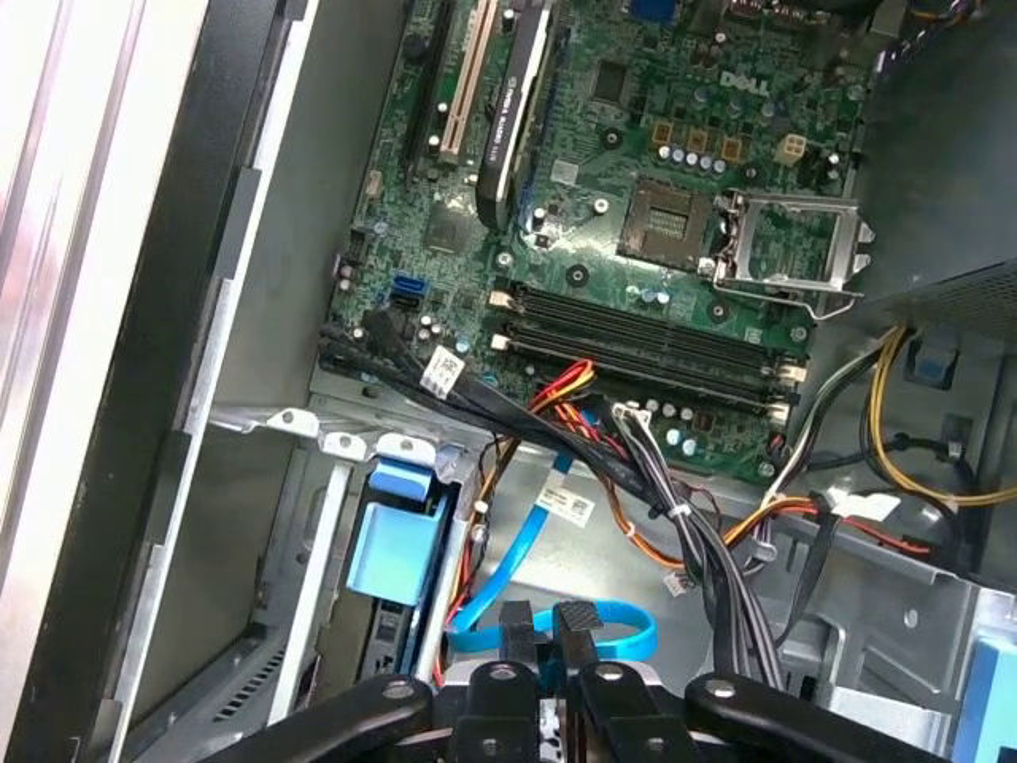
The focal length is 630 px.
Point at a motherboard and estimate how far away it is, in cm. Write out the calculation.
Location: (636, 209)
Endpoints: (376, 133), (855, 268)
Size in the image = √((855 − 376)² + (268 − 133)²) = 498 px
Actual size ≈ 25.0 cm
Depth = focal length × actual size ÷ size in the image = 630 × 25.0 ÷ 498 = 31.6 cm
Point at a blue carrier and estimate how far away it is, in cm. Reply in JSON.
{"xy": [391, 544], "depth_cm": 18.4}
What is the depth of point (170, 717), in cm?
22.5
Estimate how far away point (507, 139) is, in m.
0.260
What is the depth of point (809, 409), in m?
0.329
